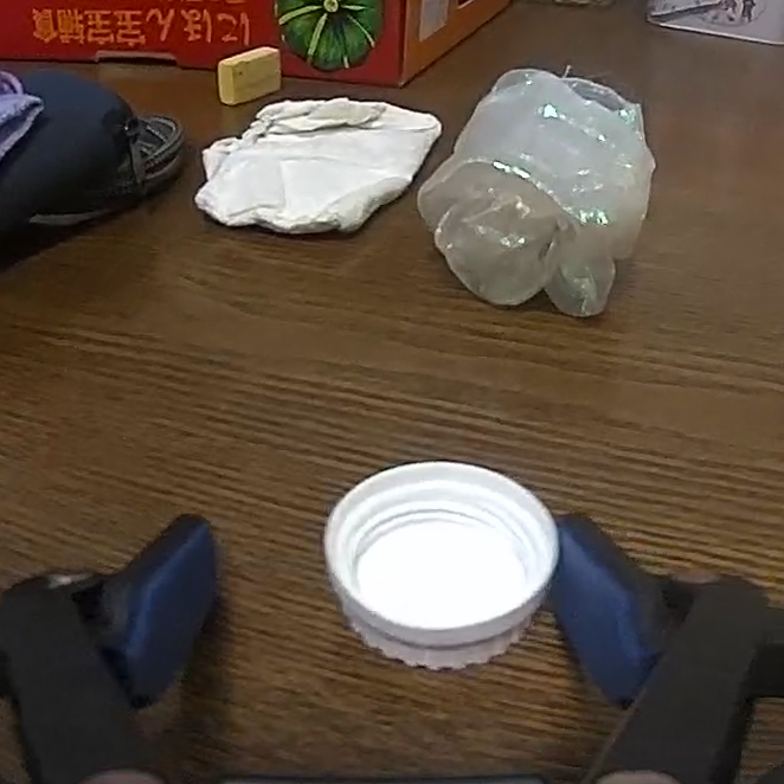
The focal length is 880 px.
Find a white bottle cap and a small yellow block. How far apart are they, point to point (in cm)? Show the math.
White bottle cap: pixel (443, 557), depth ~ 14.4 cm
Small yellow block: pixel (246, 75), depth ~ 40.3 cm
Gap across the image ~ 17.5 cm
Depth gap = 40.3 - 14.4 = 25.9 cm
Distance = sqrt(gap across the image**2 + depth gap**2) = sqrt(17.5**2 + 25.9**2) = 31.3 cm
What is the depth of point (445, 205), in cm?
23.9
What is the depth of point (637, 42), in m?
0.526
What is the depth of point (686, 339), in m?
0.237
